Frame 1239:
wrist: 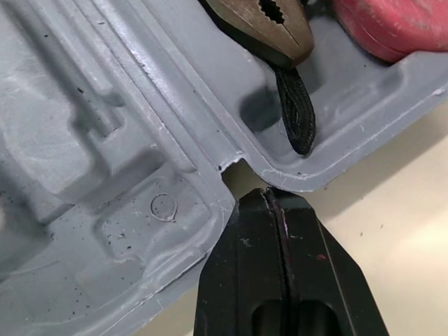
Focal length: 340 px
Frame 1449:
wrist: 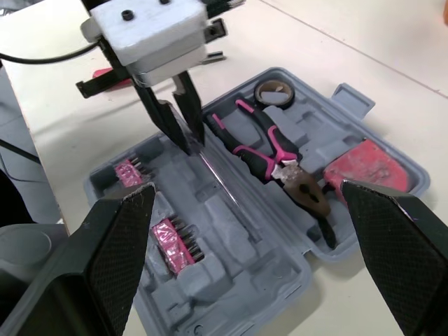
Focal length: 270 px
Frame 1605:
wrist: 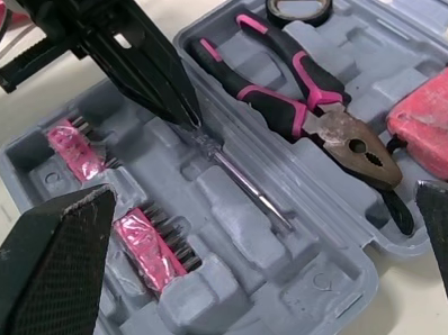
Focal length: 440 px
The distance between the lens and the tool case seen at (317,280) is 8.0 in.
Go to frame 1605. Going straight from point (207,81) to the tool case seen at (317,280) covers 5.4 in.
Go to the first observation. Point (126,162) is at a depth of 3.9 in.
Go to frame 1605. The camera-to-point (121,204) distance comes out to 9.4 in.
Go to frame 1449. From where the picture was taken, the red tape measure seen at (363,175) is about 8.9 in away.
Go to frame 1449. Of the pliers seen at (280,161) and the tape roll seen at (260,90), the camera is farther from the tape roll.
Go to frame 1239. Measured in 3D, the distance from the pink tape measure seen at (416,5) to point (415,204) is 2.3 in.
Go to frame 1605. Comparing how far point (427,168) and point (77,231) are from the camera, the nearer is point (77,231).
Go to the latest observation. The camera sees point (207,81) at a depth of 10.8 in.
